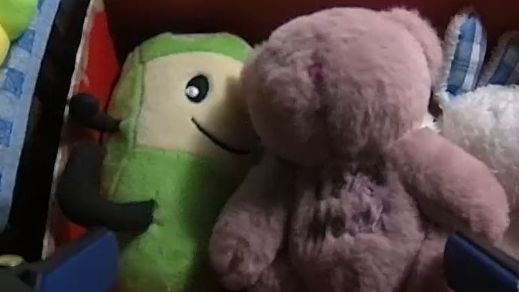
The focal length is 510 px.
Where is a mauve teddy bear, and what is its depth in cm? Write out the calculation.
Location: (336, 230)
Edges: (237, 189), (503, 191)
Size in pixels = √((503 − 237)² + (191 − 189)²) = 266 px
Physical size ≈ 9.0 cm
Distance = focal length × physical size ÷ size in pixels = 510 × 9.0 ÷ 266 = 17.3 cm
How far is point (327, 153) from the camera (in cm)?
15.9
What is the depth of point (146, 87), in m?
0.200
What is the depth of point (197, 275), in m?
0.175
